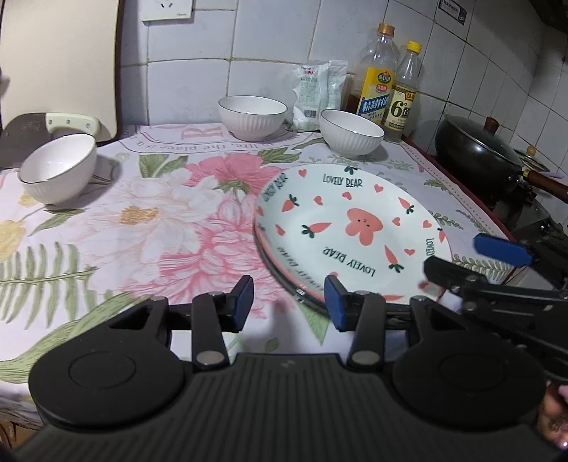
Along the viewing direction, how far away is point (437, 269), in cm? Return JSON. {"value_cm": 15.1}
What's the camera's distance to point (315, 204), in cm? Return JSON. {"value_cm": 28.8}
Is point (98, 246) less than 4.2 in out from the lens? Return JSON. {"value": false}
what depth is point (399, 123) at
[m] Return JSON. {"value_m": 0.540}
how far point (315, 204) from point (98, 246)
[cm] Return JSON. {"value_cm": 23.7}
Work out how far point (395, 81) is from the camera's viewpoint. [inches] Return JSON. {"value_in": 19.2}
